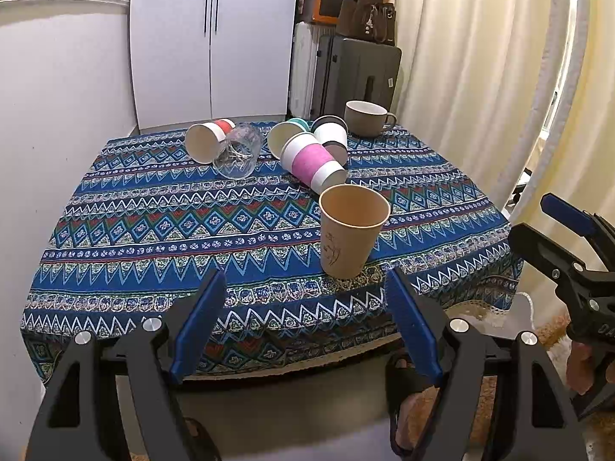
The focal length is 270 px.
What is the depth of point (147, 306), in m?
0.223
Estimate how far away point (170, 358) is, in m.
0.062
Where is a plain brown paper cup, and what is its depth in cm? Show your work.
Position in the image: (354, 213)
Edges: (354, 185), (356, 275)
Span in pixels = sqrt((356 - 354)**2 + (275 - 185)**2) = 90 px
True span ~ 9.8 cm
Depth = focal length * true span / span in pixels = 270 * 9.8 / 90 = 29.4 cm
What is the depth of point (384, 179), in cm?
46.6
